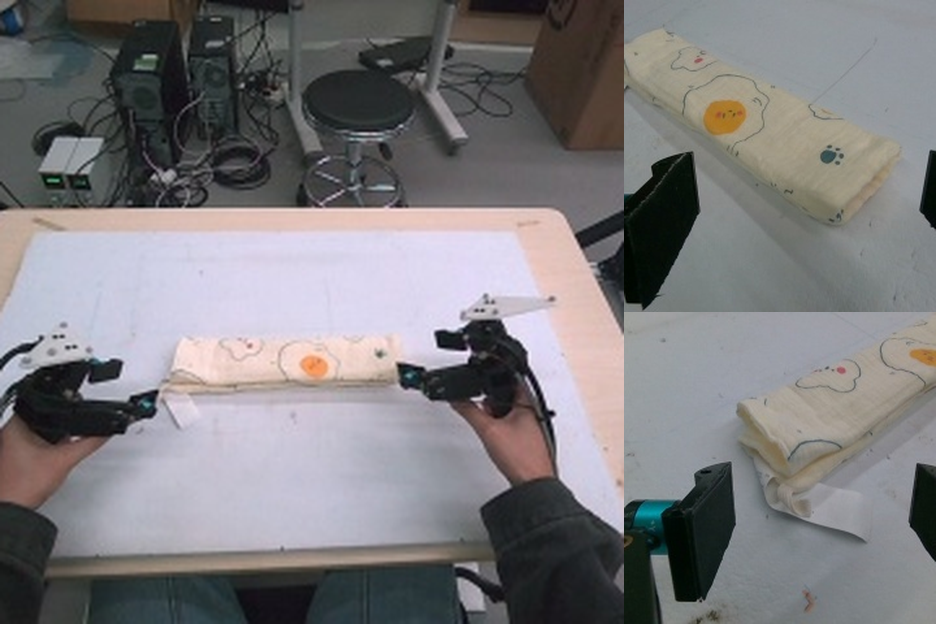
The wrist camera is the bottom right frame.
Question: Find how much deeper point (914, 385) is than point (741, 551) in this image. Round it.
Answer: 2 inches

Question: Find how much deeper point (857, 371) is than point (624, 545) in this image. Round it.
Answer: 7 inches

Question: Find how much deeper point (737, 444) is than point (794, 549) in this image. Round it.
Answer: 2 inches

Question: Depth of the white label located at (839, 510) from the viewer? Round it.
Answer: 7 inches

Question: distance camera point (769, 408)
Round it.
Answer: 8 inches

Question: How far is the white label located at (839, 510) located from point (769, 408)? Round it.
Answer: 3 inches

